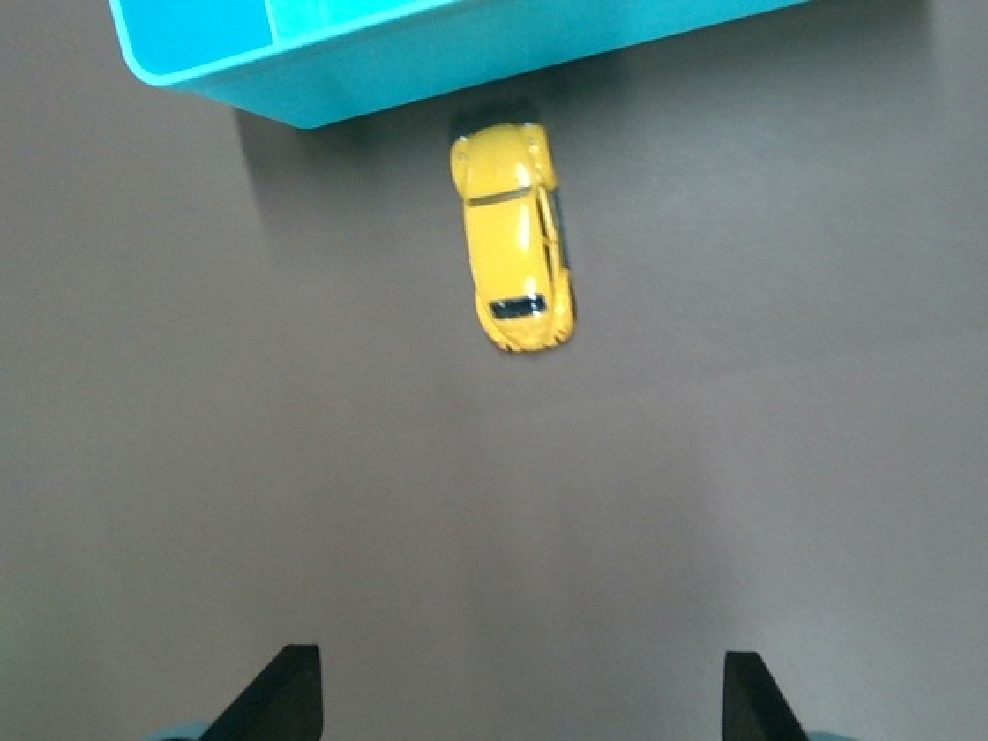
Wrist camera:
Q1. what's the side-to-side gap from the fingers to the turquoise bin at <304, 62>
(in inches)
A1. left 3.6

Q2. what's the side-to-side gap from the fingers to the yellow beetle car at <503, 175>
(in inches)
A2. left 0.8

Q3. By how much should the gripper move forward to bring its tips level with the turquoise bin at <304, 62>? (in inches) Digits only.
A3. 4.5

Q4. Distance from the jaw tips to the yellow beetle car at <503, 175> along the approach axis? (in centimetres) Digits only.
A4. 17.1

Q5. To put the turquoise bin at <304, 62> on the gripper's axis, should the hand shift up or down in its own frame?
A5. up

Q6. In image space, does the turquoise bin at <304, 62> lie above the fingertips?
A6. yes

